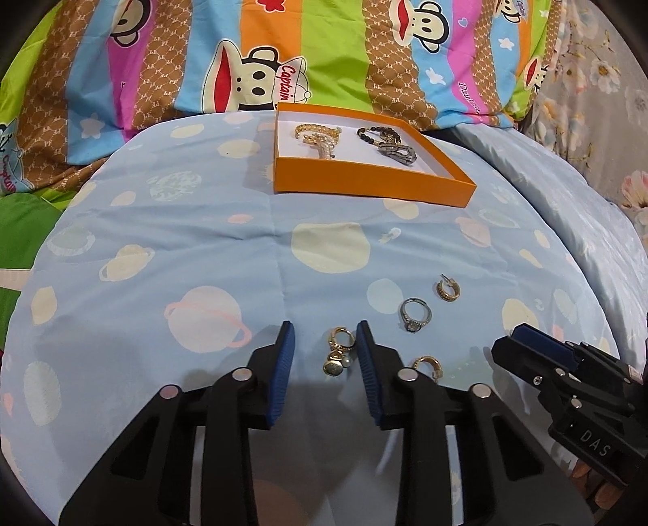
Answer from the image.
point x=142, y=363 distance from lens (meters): 0.098
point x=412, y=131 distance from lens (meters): 0.335
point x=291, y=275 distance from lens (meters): 0.152
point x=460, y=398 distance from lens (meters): 0.067
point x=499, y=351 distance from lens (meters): 0.117
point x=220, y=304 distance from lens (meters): 0.131
